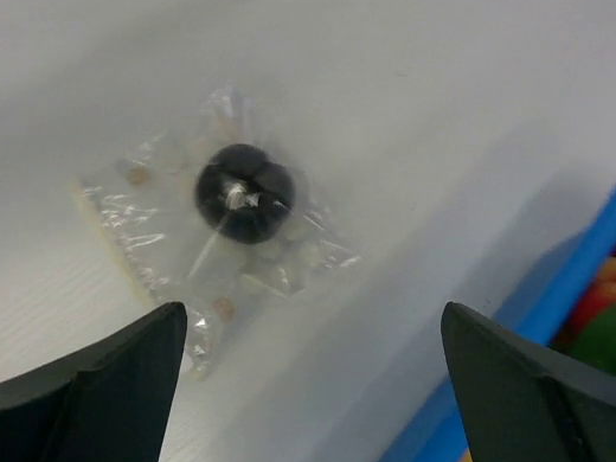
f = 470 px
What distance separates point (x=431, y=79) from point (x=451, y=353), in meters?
0.34
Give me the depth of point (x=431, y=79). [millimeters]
417
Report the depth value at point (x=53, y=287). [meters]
0.32
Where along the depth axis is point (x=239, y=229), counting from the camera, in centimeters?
31
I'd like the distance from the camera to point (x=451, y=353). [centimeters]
14
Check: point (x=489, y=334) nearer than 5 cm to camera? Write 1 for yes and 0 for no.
0
